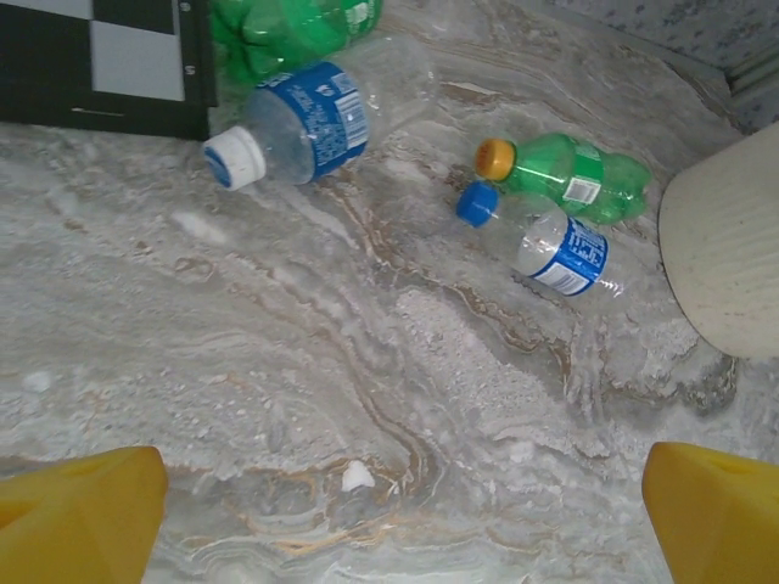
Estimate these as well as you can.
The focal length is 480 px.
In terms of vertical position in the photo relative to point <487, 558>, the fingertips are further up.
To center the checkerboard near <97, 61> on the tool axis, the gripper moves 15.5 cm left and 7.4 cm up.
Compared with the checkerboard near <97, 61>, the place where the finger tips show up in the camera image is lower.
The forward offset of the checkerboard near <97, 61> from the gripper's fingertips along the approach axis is 19.7 cm.
